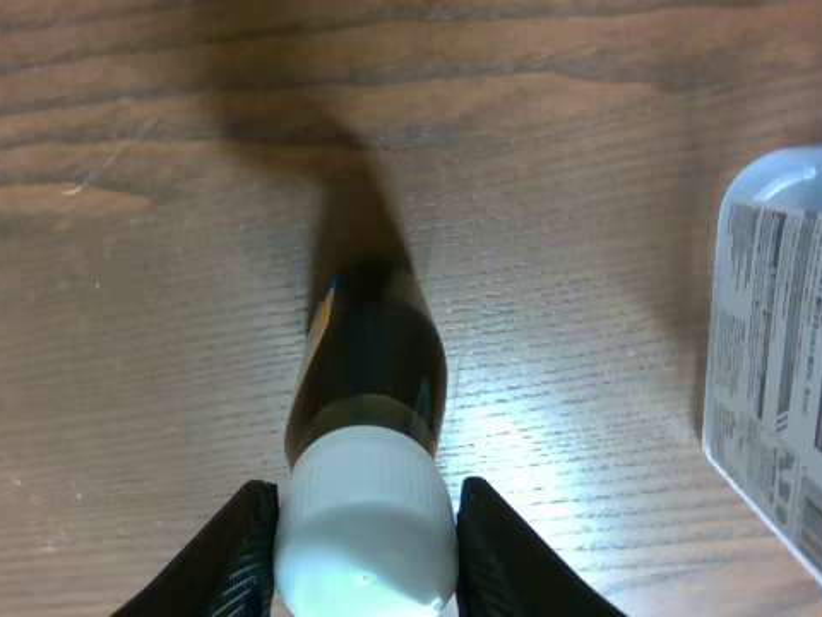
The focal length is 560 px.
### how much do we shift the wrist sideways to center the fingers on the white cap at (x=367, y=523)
0.3 centimetres right

